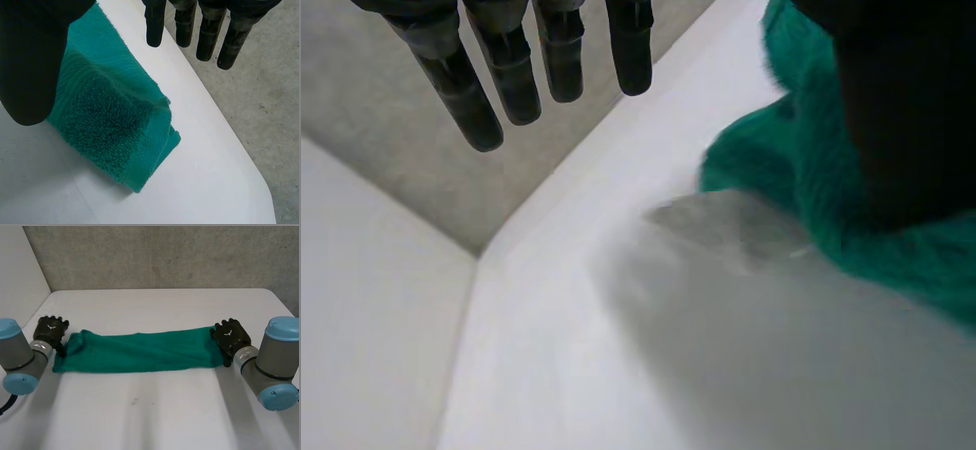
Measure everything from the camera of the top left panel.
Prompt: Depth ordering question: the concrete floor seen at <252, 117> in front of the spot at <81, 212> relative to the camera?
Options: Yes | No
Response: No

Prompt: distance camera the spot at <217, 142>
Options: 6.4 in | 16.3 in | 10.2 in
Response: 16.3 in

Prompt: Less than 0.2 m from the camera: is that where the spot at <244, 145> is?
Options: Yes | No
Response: No

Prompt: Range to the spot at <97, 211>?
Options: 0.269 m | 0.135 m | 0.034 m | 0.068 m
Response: 0.135 m

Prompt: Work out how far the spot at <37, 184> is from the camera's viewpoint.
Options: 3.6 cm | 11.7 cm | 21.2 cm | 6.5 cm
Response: 11.7 cm

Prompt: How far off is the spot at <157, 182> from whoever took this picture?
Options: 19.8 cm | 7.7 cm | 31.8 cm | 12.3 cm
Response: 19.8 cm

